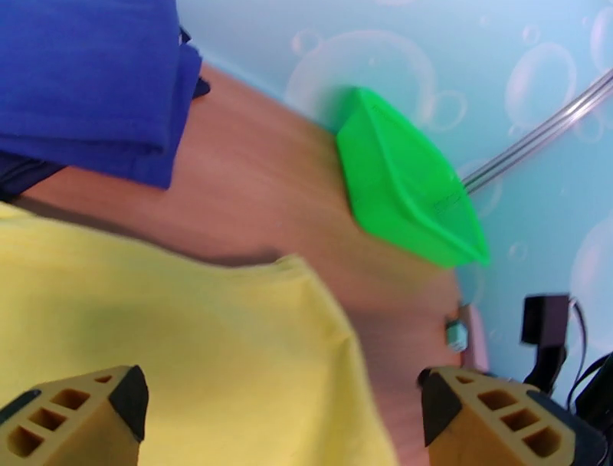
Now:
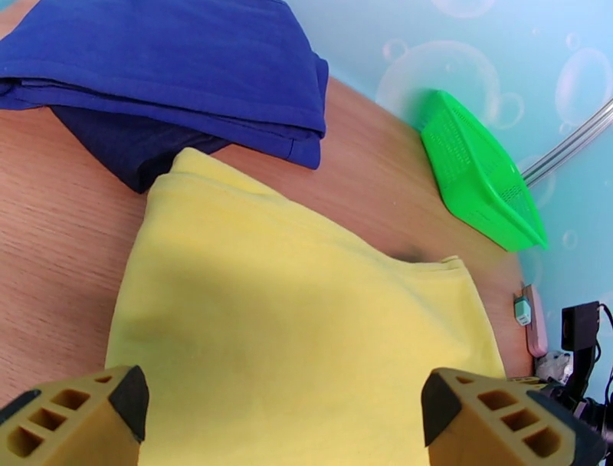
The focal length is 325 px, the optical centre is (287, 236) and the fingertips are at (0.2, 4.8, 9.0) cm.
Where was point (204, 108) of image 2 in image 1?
[25, 132]
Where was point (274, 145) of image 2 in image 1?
[110, 165]
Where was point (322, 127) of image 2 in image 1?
[161, 141]
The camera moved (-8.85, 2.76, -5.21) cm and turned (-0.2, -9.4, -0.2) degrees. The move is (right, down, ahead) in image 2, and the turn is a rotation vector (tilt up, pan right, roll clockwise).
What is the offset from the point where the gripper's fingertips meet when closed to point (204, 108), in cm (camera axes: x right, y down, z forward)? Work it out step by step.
In image 1: (25, 132)
Lens distortion: too large to triangulate
Depth ~ 23.7 cm
Right of the camera ~ -6.7 cm
Down from the camera ~ -10.2 cm
From the fingertips = (right, down, depth) - fingertips = (-6.7, -10.2, 23.7) - (0.2, 4.8, 9.0) = (-6.9, -15.0, 14.7) cm
Between the fingers? no
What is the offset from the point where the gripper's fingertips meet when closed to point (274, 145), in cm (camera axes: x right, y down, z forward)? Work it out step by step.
In image 1: (110, 165)
Lens distortion: too large to triangulate
Depth ~ 29.6 cm
Right of the camera ~ -1.2 cm
Down from the camera ~ -8.5 cm
From the fingertips = (right, down, depth) - fingertips = (-1.2, -8.5, 29.6) - (0.2, 4.8, 9.0) = (-1.4, -13.3, 20.6) cm
Between the fingers? no
